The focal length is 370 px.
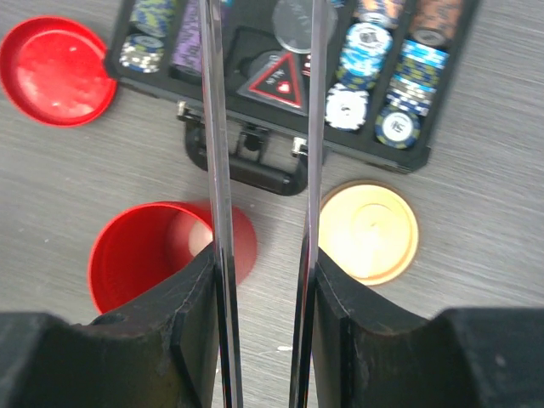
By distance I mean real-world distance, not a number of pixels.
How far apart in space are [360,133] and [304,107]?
0.058 m

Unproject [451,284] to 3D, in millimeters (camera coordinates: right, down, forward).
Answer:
(193, 86, 392)

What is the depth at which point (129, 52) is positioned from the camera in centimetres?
35.8

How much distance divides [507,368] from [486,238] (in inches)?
16.32

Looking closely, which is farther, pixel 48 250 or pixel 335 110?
pixel 48 250

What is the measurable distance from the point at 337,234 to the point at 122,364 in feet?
1.154

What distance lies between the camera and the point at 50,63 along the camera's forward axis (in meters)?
0.398

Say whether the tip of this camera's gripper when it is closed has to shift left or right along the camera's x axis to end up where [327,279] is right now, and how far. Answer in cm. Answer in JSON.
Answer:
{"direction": "right", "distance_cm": 1.9}

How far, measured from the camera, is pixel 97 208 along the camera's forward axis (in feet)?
1.395

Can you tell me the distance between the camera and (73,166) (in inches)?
16.79

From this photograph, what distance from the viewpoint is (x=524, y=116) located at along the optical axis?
38.2 cm

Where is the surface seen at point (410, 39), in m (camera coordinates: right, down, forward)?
(0.127, -0.151, 0.338)

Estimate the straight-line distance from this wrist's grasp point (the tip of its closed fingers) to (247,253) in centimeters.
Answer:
24.3

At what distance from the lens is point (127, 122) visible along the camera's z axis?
420 millimetres

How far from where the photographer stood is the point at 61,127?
0.427 metres

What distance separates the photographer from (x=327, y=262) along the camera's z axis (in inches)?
4.68

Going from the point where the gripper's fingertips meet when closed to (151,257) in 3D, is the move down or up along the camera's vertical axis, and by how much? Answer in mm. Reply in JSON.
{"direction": "down", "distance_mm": 35}

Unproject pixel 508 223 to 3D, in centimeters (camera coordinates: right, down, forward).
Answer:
(25.0, 2.0, 38.6)

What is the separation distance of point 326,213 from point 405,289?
12.0 centimetres

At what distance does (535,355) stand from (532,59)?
45.9 centimetres

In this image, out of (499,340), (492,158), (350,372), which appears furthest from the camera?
(492,158)

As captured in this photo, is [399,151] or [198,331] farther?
[399,151]

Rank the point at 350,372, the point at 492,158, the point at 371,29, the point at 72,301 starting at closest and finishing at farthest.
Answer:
1. the point at 350,372
2. the point at 371,29
3. the point at 492,158
4. the point at 72,301

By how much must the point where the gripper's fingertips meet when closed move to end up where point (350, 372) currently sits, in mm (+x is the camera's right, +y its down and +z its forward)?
(17, 10, -85)

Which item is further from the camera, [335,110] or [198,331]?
[335,110]

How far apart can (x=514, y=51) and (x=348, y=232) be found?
0.257 meters

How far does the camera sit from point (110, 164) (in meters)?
0.423
